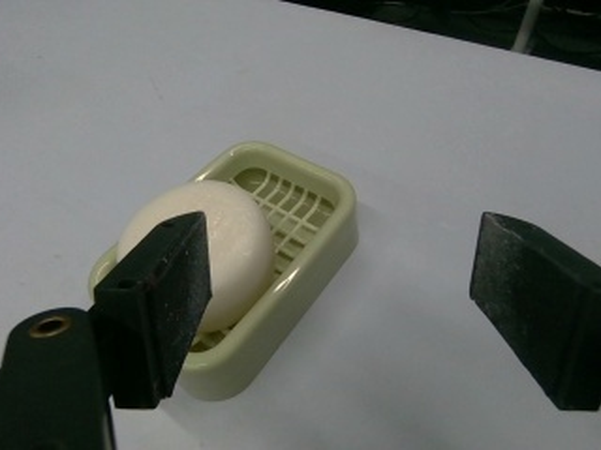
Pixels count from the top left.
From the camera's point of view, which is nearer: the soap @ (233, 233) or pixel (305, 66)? The soap @ (233, 233).
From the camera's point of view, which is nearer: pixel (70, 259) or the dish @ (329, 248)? The dish @ (329, 248).
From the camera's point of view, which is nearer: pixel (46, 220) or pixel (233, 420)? Pixel (233, 420).
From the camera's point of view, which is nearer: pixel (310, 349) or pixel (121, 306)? Pixel (121, 306).
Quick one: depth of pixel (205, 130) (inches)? ~11.7 inches.
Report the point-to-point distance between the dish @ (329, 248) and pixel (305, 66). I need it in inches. ~8.0 inches.
